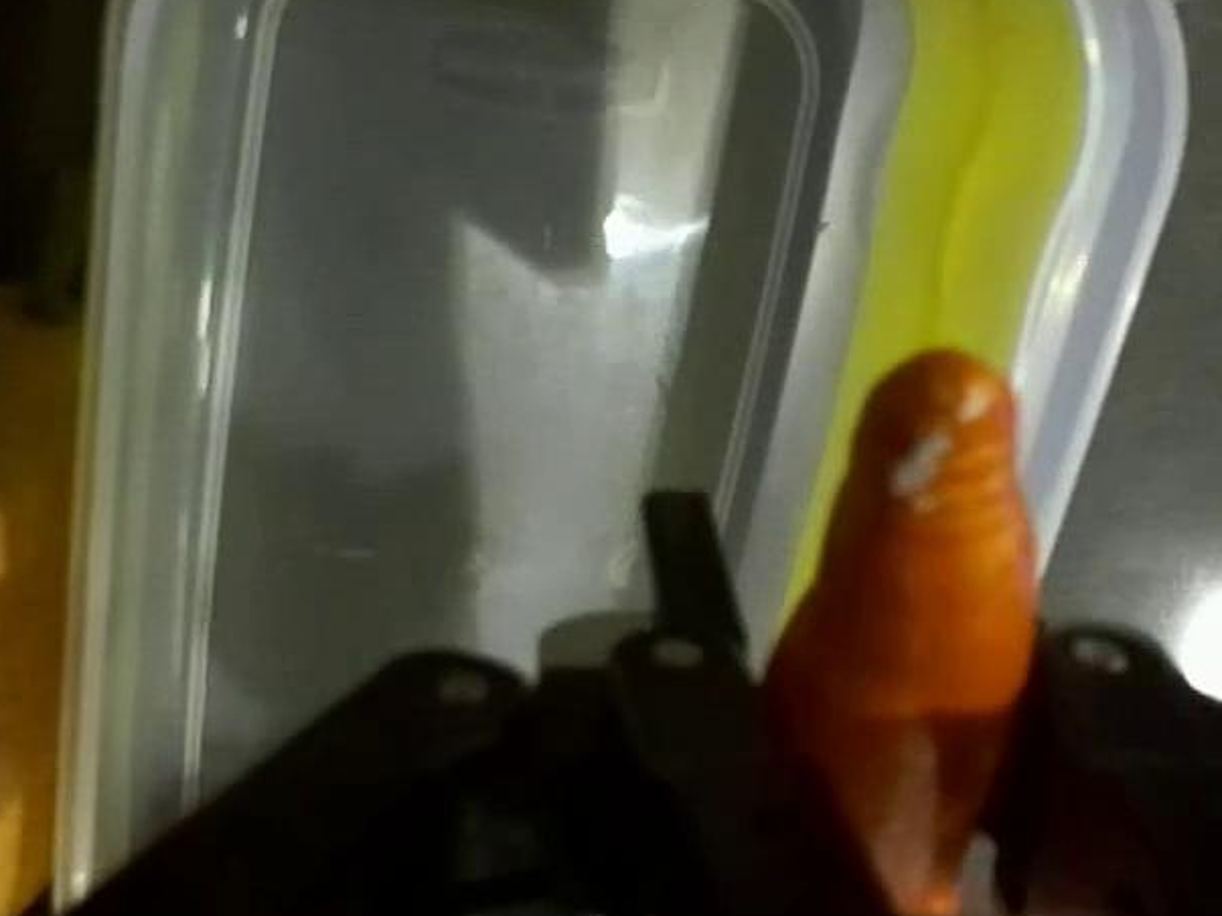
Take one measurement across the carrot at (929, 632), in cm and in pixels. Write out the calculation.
True size: about 2.0 cm
Edges: (808, 592), (1029, 666)
Size in pixels = sqrt((1029 - 808)^2 + (666 - 592)^2) = 233 px
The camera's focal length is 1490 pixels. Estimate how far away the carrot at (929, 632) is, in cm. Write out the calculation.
Depth = focal length * true size / size in pixels = 1490 * 2.0 / 233 = 12.8 cm
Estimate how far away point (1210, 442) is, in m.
0.27
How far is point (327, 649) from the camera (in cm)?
25.3
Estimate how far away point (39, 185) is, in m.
0.21
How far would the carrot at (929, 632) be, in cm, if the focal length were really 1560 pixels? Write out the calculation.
Depth = focal length * true size / size in pixels = 1560 * 2.0 / 233 = 13.4 cm
